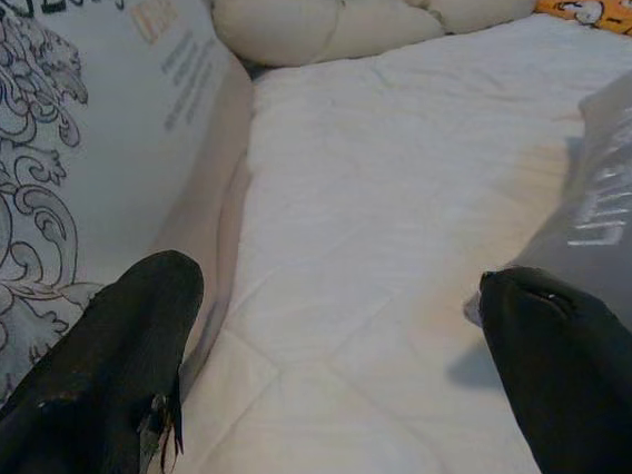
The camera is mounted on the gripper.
Which is nearer to us in this shot, the spot at column 94, row 158 or the spot at column 368, row 86?
A. the spot at column 368, row 86 B. the spot at column 94, row 158
Answer:
B
Checking: how far is the spot at column 279, row 404 from my camera right now?
A. 30.2 cm B. 17.2 cm C. 5.6 cm D. 9.8 cm
Answer:
A
Guess how far the spot at column 576, row 358 is from the lens.
A. 3.4 cm B. 7.1 cm
Answer:
B
what is distance of the spot at column 576, row 400 to the camera
A. 2.0 cm B. 13.1 cm C. 3.7 cm D. 7.0 cm
Answer:
D
Determine whether the spot at column 606, row 332 is positioned at a distance of less than 5 cm from the camera.
A. No B. Yes
Answer:
A
